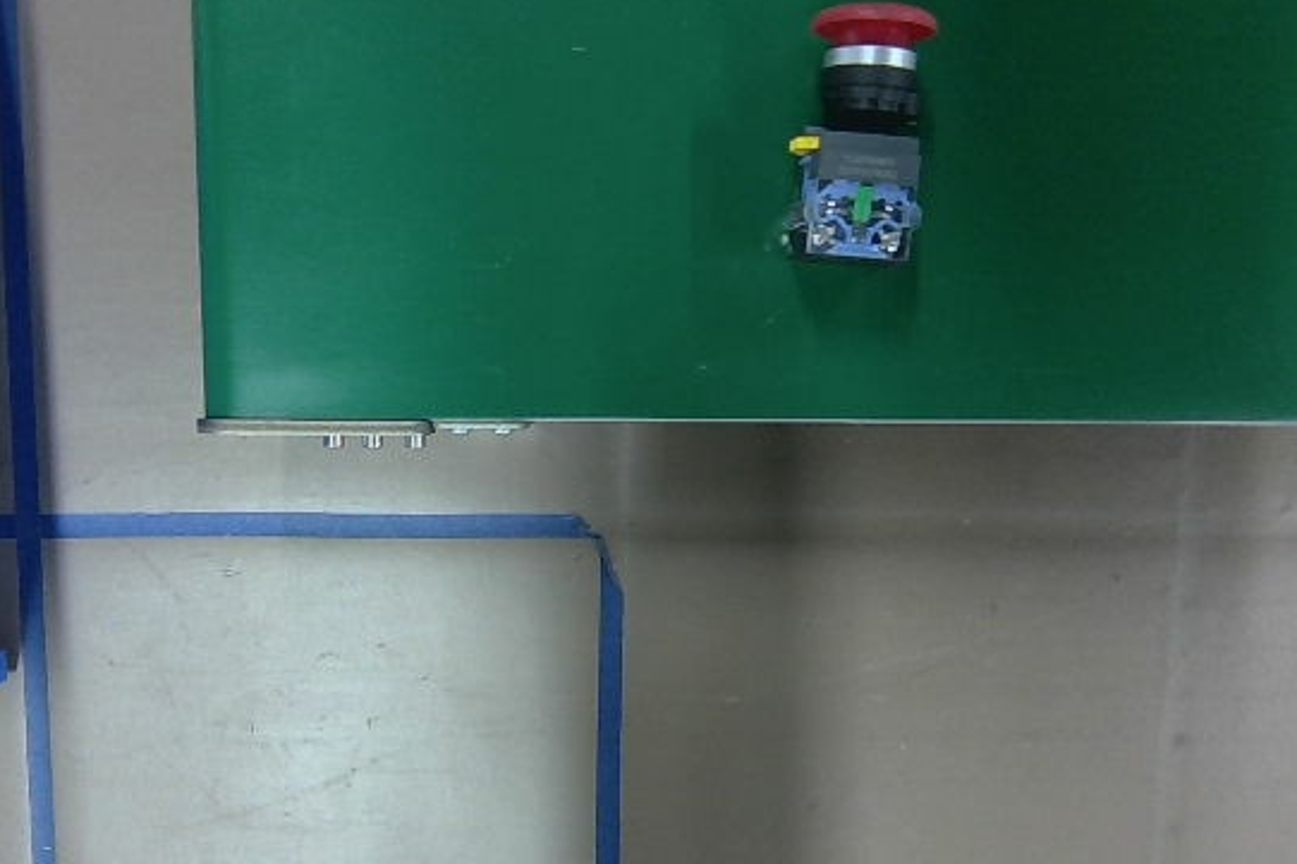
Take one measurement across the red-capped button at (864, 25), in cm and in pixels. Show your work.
Actual size ~ 4.1 cm
Endpoints: (812, 25), (936, 25)
Apparent size = 936 - 812 = 124 px
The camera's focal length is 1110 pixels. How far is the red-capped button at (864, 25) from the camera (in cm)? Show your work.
Distance from the camera = focal length * actual size / apparent size = 1110 * 4.1 / 124 = 36.7 cm
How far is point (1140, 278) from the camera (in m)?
0.39
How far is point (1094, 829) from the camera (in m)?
0.48
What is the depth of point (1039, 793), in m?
0.48
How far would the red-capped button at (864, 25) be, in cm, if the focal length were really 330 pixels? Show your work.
Distance from the camera = focal length * actual size / apparent size = 330 * 4.1 / 124 = 10.9 cm
